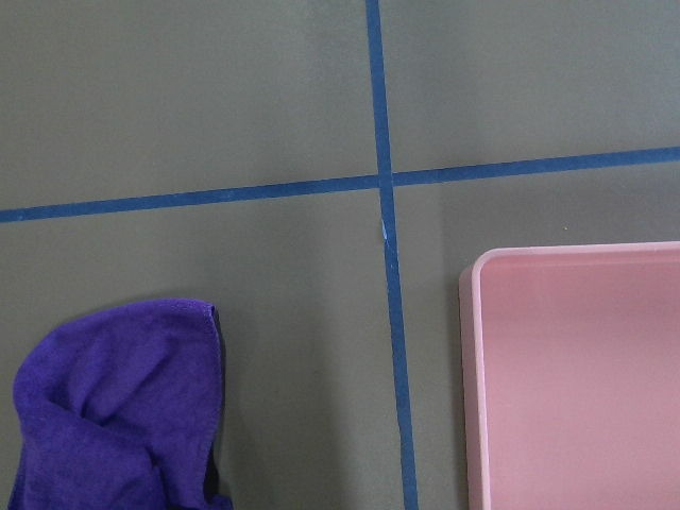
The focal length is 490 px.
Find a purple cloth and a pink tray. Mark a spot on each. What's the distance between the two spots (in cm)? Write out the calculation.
Purple cloth: at (116, 408), depth ≈ 37.5 cm
Pink tray: at (578, 371), depth ≈ 35.3 cm
Gap in the image plane ≈ 34.4 cm
Depth gap = 37.5 − 35.3 = 2.2 cm
Straight-line distance = √(gap in the image plane² + depth gap²) = √(34.4² + 2.2²) = 34.5 cm
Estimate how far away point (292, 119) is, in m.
0.375
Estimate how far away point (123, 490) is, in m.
0.356
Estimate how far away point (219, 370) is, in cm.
36.8
